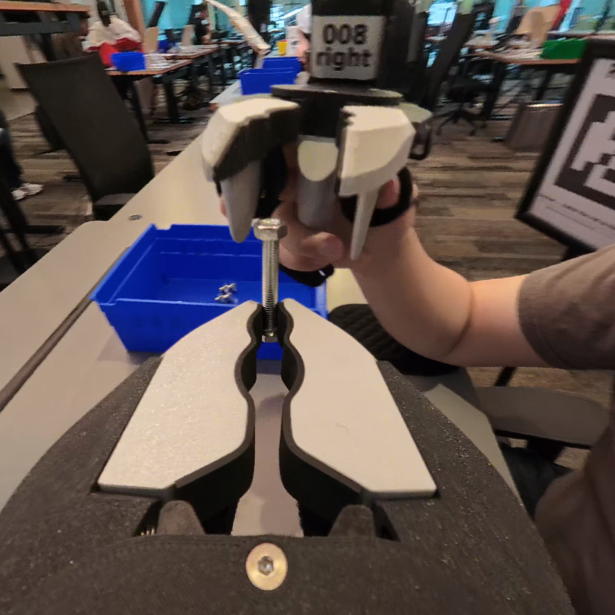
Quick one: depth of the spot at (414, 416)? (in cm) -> 8.1
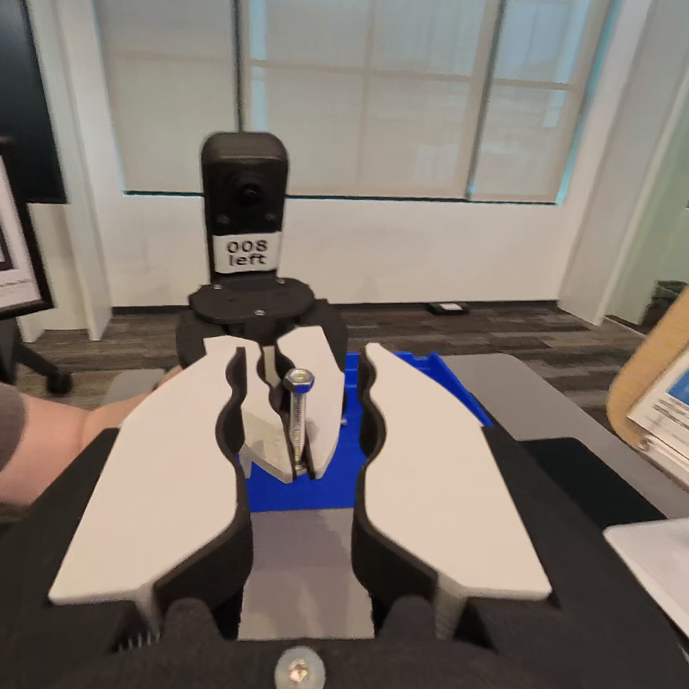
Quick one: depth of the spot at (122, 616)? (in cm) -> 5.5
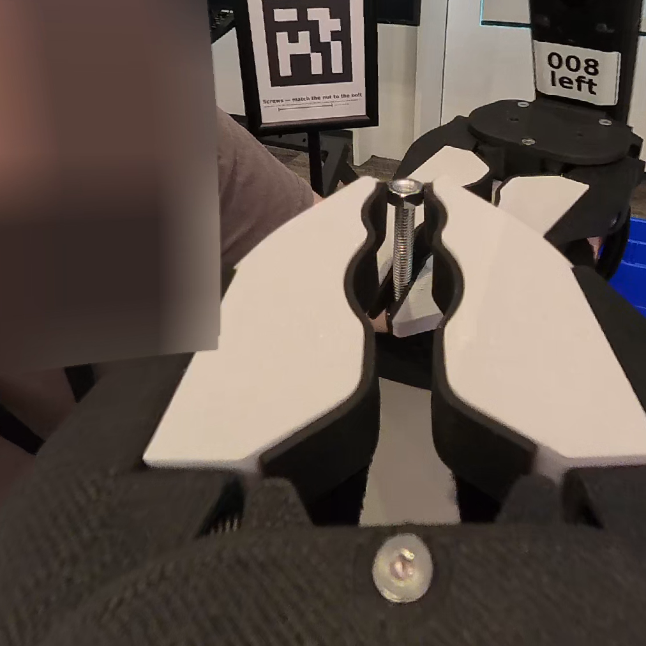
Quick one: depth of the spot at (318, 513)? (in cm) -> 39.7
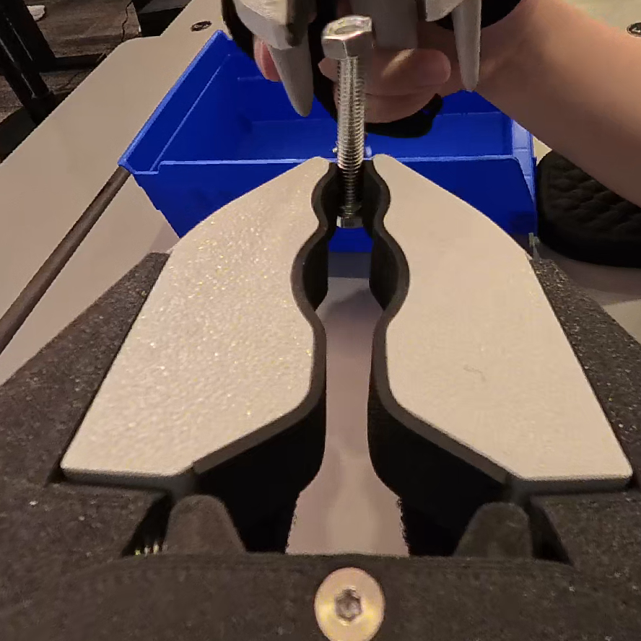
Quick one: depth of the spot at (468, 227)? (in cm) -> 10.0
